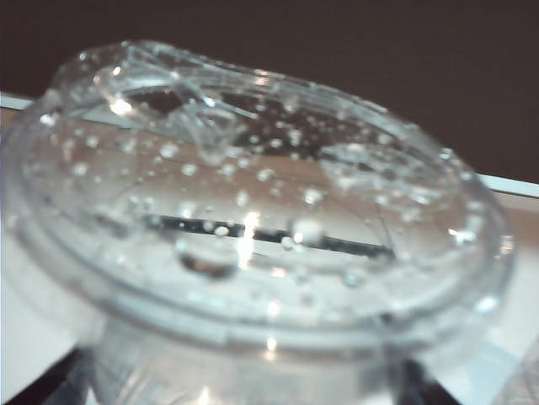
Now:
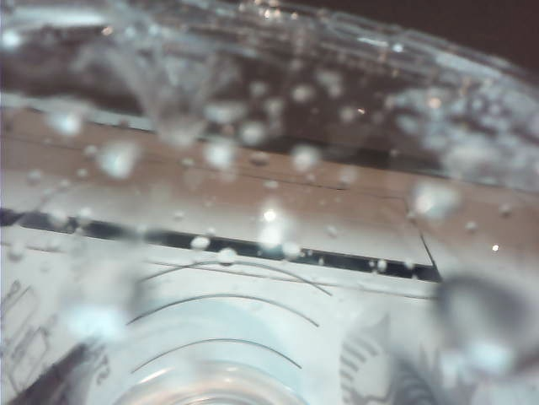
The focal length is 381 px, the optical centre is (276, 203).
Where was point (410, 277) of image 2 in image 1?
[372, 258]
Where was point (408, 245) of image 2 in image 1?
[371, 233]
